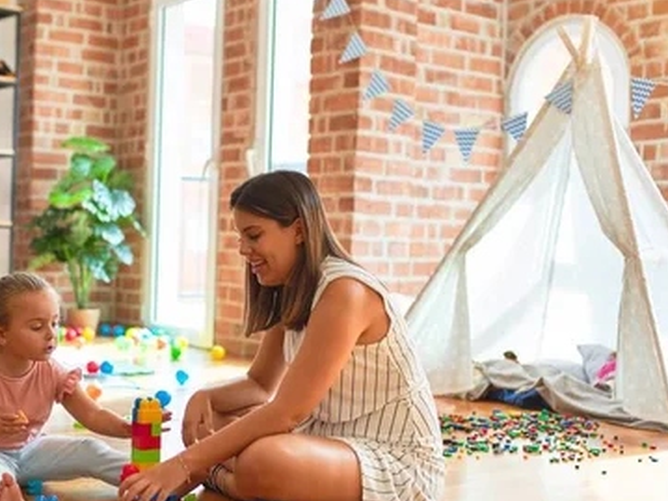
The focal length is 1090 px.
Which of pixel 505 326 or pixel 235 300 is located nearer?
pixel 505 326

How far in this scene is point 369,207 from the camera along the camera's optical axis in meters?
5.09

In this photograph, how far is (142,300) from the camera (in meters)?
6.70

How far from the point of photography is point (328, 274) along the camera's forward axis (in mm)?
2249

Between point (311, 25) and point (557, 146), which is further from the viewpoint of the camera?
point (311, 25)

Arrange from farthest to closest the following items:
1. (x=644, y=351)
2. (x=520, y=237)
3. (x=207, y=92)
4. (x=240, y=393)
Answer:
(x=207, y=92)
(x=520, y=237)
(x=644, y=351)
(x=240, y=393)

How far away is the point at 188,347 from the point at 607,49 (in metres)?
2.72

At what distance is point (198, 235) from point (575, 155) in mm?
2924

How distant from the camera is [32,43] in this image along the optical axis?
6.60m

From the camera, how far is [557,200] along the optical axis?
4.37 m

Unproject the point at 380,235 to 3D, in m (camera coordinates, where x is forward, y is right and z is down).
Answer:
(5.16, 0.22, -0.07)

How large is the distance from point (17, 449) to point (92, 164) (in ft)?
13.2

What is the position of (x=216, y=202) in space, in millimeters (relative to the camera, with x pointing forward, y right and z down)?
(6119, -659, -272)

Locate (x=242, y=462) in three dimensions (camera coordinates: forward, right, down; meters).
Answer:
(2.18, -0.18, 0.43)

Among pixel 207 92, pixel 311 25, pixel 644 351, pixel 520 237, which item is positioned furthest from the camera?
pixel 207 92

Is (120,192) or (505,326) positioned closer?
(505,326)

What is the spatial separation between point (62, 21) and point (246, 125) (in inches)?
62.5

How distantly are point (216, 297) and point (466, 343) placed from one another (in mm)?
2098

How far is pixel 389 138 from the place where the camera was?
5.16 metres

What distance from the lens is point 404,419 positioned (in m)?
2.36

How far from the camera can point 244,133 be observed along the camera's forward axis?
594cm

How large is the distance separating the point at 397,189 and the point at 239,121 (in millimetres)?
1195

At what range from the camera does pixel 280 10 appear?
19.2ft
